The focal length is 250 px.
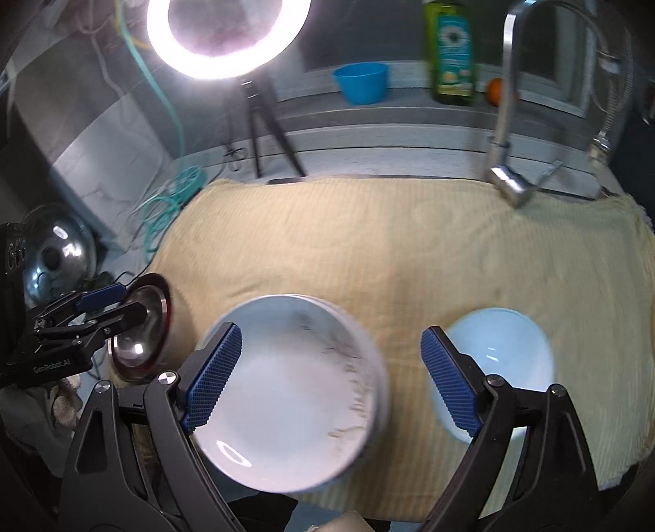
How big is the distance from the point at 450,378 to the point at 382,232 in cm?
24.1

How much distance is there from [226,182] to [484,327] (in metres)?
0.502

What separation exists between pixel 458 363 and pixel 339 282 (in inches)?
8.17

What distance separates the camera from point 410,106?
15.24 inches

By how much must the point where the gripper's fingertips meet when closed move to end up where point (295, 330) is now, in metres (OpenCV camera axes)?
(-0.033, 0.029, 0.103)

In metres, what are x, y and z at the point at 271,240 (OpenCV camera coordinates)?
(-0.080, -0.027, 0.340)

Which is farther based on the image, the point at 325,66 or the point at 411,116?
the point at 325,66

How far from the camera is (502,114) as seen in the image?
221 millimetres

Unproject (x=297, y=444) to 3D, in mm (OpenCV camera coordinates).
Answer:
(-27, 156, 173)

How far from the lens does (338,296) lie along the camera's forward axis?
0.272 meters

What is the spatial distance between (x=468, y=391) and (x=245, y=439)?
0.211m

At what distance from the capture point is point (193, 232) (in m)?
0.400

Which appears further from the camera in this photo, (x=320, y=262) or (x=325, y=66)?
(x=325, y=66)

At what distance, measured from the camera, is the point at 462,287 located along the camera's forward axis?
0.243m

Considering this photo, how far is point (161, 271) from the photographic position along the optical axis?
0.371m

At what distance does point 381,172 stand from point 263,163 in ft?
0.890

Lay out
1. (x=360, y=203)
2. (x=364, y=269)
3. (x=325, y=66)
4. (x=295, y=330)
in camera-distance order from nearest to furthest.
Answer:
1. (x=295, y=330)
2. (x=364, y=269)
3. (x=360, y=203)
4. (x=325, y=66)

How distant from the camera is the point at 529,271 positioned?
9.02 inches

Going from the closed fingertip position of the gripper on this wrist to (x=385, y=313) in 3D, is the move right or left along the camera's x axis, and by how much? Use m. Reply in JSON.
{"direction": "right", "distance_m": 0.055}

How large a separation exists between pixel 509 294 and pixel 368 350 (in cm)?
16.8

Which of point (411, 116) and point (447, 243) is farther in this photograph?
point (411, 116)

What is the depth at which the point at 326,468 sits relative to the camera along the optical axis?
0.481ft

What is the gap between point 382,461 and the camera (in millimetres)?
173

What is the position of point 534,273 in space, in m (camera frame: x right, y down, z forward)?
(0.240, 0.015, 0.226)

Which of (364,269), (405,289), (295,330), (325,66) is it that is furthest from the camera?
(325,66)

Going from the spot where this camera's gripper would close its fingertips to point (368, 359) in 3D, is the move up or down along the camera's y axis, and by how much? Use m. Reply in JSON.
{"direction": "down", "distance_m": 0.037}

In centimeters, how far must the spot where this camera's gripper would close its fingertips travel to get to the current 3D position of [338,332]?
8.1
